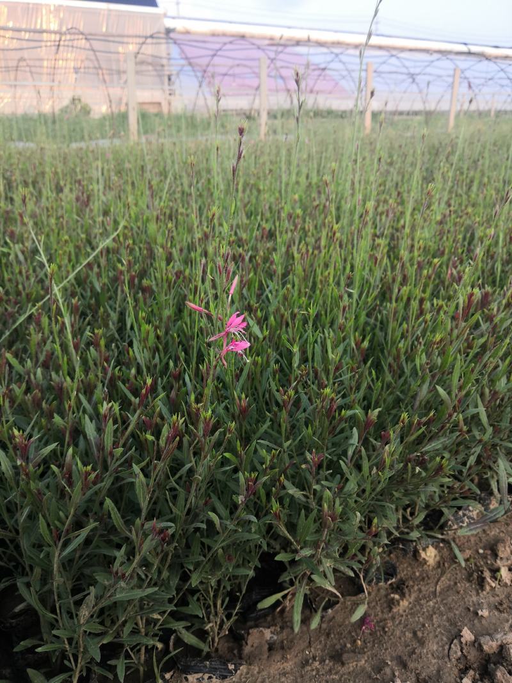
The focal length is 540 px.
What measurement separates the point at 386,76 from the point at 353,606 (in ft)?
53.7

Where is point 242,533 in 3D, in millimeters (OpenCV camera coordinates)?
(-26, 380, 1073)

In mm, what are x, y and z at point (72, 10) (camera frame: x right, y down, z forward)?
(-6725, -12094, 19812)

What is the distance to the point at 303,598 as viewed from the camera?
1289mm

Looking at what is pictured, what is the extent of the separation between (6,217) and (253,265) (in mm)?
1467

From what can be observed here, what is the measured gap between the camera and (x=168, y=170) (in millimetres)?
3510

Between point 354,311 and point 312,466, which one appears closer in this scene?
point 312,466

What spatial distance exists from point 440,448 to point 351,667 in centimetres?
52

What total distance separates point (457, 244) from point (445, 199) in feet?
1.39

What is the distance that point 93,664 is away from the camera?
1.04 meters

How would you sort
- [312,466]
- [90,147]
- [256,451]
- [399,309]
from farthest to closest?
1. [90,147]
2. [399,309]
3. [256,451]
4. [312,466]

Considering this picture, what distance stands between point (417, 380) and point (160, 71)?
1662 centimetres

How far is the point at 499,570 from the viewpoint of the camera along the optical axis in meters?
1.43

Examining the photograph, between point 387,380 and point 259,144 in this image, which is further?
point 259,144

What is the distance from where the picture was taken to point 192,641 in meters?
1.15

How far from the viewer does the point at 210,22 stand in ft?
61.0

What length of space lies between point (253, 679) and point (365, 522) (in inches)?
16.7

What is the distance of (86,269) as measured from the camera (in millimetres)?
1964

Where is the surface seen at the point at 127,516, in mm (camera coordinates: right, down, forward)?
(-273, 372, 1154)

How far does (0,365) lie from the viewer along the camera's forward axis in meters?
1.26

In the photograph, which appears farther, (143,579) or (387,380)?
(387,380)

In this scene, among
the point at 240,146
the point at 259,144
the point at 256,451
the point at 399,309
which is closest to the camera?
the point at 240,146

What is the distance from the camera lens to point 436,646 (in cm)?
123
